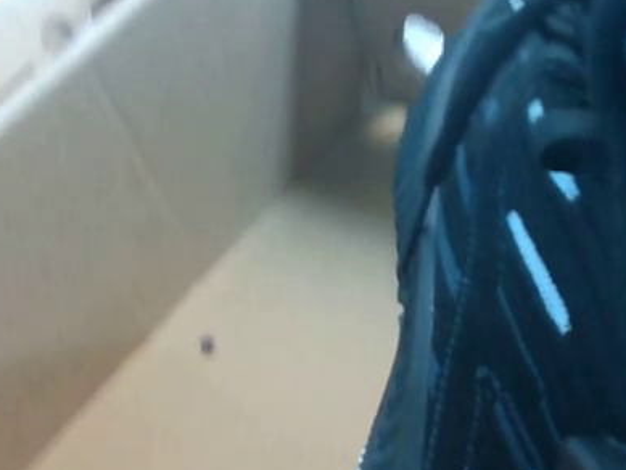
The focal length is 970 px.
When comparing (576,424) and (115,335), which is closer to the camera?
(576,424)

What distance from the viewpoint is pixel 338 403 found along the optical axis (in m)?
0.380

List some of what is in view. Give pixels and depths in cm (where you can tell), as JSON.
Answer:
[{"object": "box floor", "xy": [172, 432], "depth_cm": 39.1}, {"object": "shoe", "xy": [496, 383]}]

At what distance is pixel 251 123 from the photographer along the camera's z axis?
1.460ft

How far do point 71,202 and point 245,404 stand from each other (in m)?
0.106

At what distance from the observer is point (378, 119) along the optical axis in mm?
487

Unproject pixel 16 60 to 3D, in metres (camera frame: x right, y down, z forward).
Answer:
(-0.168, -0.099, 0.561)

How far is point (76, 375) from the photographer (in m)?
0.411

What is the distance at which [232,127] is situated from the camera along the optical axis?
0.437m

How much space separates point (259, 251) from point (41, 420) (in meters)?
0.123

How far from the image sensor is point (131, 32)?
38.0 centimetres

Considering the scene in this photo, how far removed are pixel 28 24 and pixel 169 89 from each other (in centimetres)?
19.9

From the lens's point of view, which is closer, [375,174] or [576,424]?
[576,424]

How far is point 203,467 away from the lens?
373 mm

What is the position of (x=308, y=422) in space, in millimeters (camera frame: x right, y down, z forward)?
(-2, 73, 377)

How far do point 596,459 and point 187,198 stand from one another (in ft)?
1.113

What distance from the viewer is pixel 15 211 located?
0.361 metres
